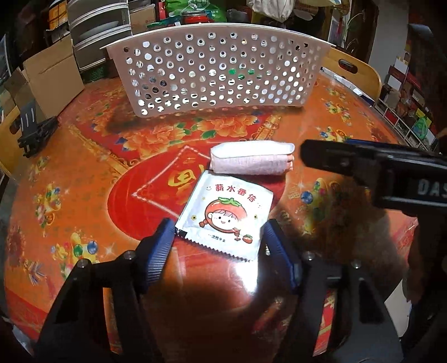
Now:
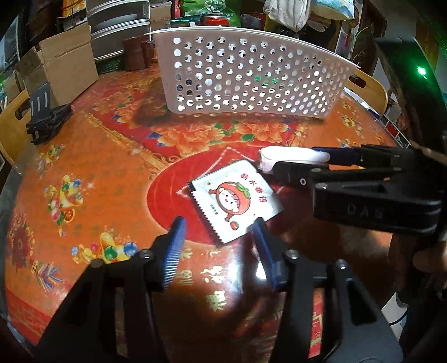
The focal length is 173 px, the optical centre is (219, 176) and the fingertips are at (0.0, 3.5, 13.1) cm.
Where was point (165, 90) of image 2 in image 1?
[128, 96]
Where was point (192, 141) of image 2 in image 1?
[152, 144]
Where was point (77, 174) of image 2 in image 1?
[57, 182]
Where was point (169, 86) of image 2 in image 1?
[131, 92]
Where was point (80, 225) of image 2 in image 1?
[57, 227]
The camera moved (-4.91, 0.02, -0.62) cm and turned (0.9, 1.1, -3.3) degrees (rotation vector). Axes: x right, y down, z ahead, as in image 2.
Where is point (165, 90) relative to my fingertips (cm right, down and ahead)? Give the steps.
Match in image 1: (128, 96)
Lens distortion: too large to triangulate
Depth by eye ≈ 18.8 cm
Right of the camera ≈ -6.7 cm
Down from the camera ≈ -10.7 cm
From the fingertips = (right, down, depth) - fingertips = (-6.7, -10.7, 18.8) - (0.0, 3.5, 13.1) = (-6.7, -14.2, 5.7) cm
Between the fingers? no
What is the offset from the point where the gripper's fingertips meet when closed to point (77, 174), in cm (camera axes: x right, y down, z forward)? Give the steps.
Match in image 1: (57, 182)
Lens distortion: too large to triangulate
Depth by eye ≈ 15.8 cm
Right of the camera ≈ -17.5 cm
Down from the camera ≈ -0.1 cm
From the fingertips = (right, down, depth) - fingertips = (-17.5, -0.1, 15.8) - (0.0, 3.5, 13.1) = (-17.5, -3.6, 2.7) cm
Between the fingers? no
